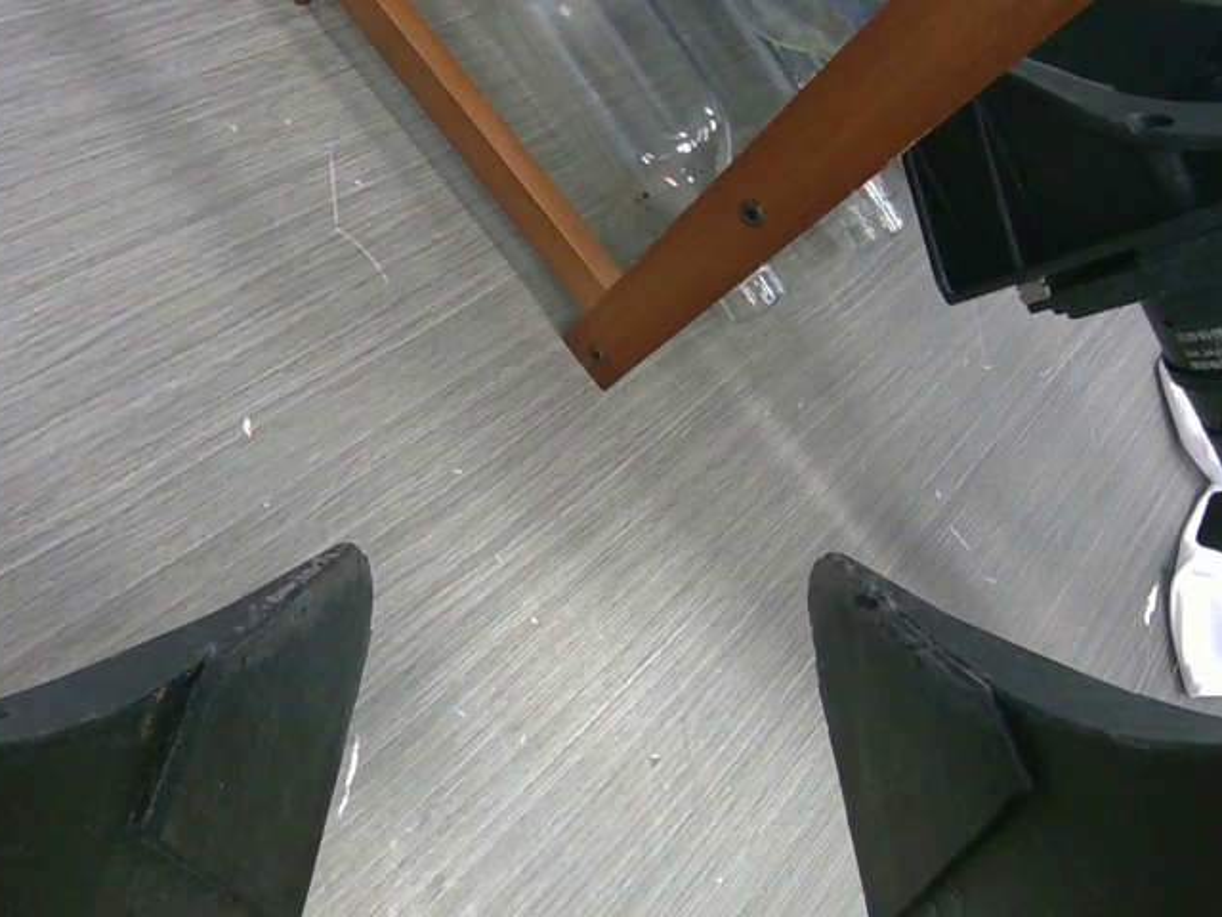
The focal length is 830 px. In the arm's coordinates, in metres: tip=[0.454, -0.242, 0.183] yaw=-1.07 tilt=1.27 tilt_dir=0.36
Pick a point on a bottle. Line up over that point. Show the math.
Bottle: pixel (596, 56)
Where the gripper would land: (406, 665)
Offset right in the picture ≈ 0.049 m
Offset up in the picture ≈ 0.251 m
Picture right, in the arm's axes = (cos(yaw), sin(yaw)) = (cos(-1.07), sin(-1.07)) = (0.480, -0.877)
Picture up, in the arm's axes = (-sin(yaw), cos(yaw)) = (0.877, 0.480)
Move = offset right × picture right + offset up × picture up = 0.049 × (0.480, -0.877) + 0.251 × (0.877, 0.480) = (0.244, 0.078) m
Target = tip + move = (0.454, -0.242) + (0.244, 0.078) = (0.698, -0.164) m
Length of the move = √(0.244² + 0.078²) = 0.256 m
Lined up before the move (within 0.02 m)? 0.256 ≥ 0.02, so no
